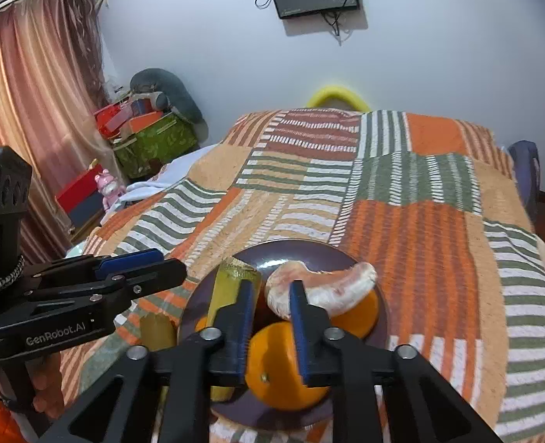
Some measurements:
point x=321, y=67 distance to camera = 86.8 cm
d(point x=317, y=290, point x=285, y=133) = 35.3 cm
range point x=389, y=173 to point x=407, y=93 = 79.7 cm
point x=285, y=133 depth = 41.7 cm
